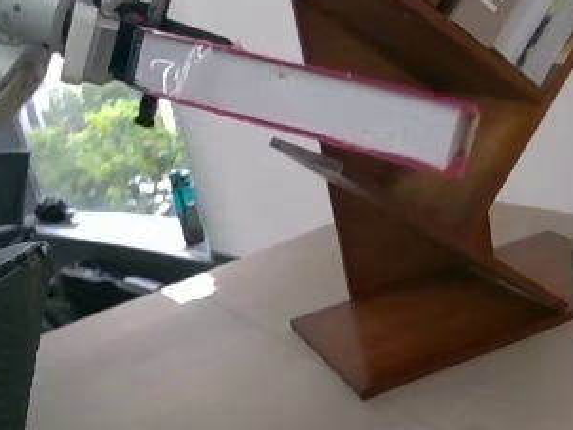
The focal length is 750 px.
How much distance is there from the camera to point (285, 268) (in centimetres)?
84.7

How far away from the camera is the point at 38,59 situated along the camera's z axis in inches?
20.37

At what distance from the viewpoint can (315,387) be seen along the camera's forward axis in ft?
1.925

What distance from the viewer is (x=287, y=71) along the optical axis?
1.554 ft

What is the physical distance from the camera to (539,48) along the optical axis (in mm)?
556

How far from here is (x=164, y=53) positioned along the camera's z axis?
49.2 centimetres

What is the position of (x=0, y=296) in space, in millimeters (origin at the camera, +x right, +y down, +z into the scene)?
(-32, 9, 82)

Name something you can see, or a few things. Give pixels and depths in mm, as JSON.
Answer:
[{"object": "slanted shelf boards", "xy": [458, 245], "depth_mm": 557}, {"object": "book", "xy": [310, 103], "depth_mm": 470}]

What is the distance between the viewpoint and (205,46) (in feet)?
1.601

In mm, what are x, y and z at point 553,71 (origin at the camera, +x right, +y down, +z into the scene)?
(198, -108, 565)

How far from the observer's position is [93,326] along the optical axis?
81.7 cm
